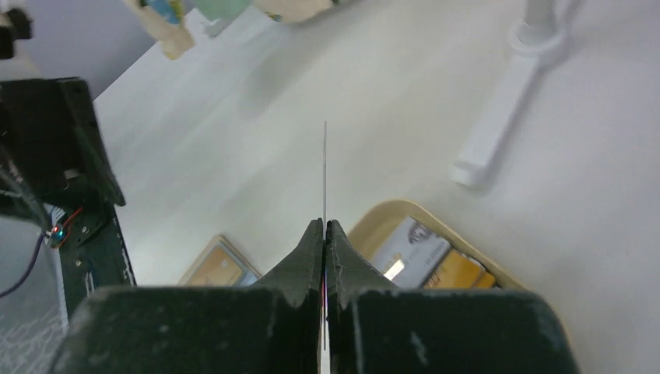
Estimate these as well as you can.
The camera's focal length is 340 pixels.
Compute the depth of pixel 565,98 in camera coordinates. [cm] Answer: Around 34.1 cm.
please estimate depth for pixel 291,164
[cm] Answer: Estimated at 44.4 cm.
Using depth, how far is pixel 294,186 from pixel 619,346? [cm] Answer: roughly 33.6 cm
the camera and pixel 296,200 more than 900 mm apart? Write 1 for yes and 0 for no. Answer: 0
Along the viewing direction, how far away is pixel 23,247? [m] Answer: Pixel 23,247 sits about 0.601 m away.
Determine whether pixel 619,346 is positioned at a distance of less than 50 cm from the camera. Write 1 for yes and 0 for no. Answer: 1
